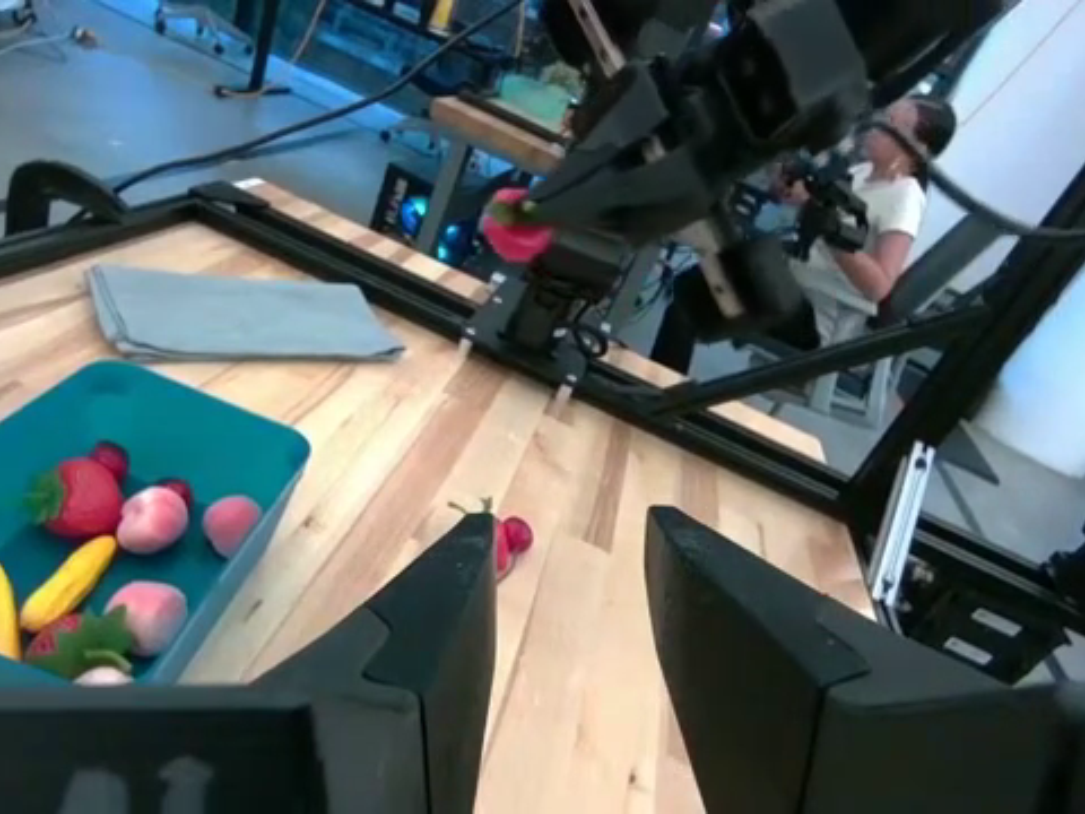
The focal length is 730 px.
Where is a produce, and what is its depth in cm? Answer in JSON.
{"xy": [64, 591], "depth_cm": 32.8}
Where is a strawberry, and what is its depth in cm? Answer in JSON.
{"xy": [73, 498], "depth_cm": 35.6}
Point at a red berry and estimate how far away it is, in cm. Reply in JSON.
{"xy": [516, 527], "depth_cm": 48.6}
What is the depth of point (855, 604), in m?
0.600
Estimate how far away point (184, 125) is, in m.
3.582
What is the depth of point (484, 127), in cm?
188.5
